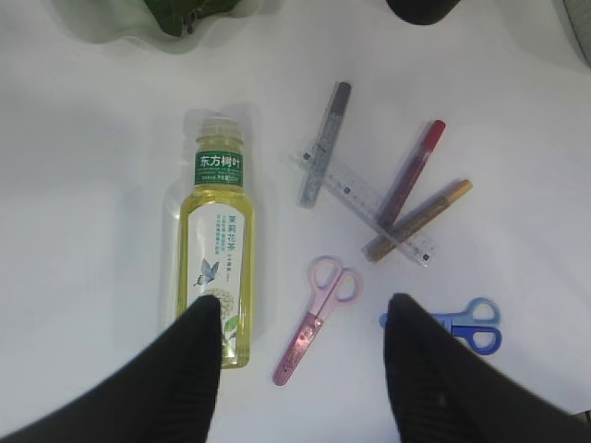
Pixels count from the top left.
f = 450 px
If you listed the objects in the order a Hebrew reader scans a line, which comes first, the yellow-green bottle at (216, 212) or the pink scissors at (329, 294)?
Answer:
The pink scissors
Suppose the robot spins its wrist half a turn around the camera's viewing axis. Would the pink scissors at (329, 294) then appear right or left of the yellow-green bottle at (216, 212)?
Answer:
Left
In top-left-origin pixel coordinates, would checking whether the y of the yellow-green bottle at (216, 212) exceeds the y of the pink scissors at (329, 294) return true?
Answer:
No
